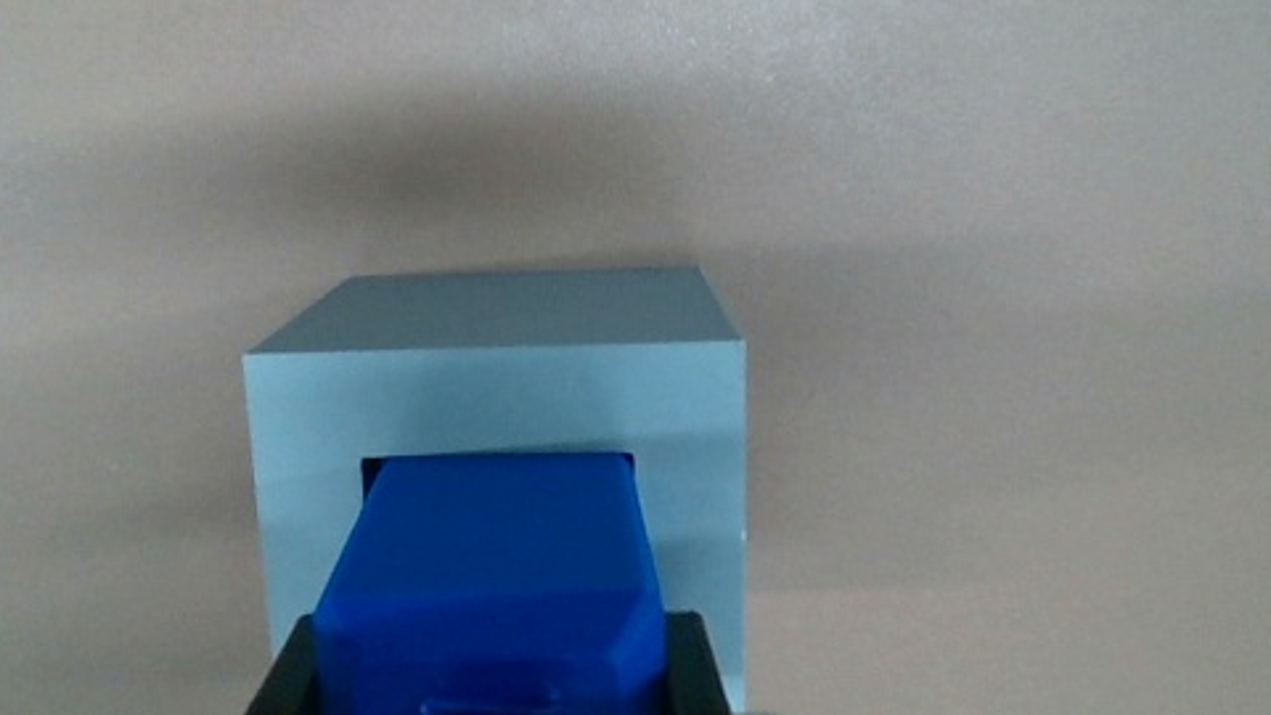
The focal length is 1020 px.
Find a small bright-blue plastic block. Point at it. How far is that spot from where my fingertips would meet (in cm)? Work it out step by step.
Where the fingertips would meet: pixel (509, 638), depth ≈ 15.5 cm
Small bright-blue plastic block: pixel (488, 618), depth ≈ 13.4 cm
Ahead = object depth − fingertip depth = 13.4 − 15.5 = -2.1 cm
Right of the fingertips ≈ -0.1 cm
Down from the fingertips ≈ -1.0 cm
Total distance = √(ahead² + right² + down²) = √((-2.1)² + (-0.1)² + (-1.0)²) = 2.3 cm
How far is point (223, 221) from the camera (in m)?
0.26
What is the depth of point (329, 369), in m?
0.19
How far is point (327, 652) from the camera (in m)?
0.13
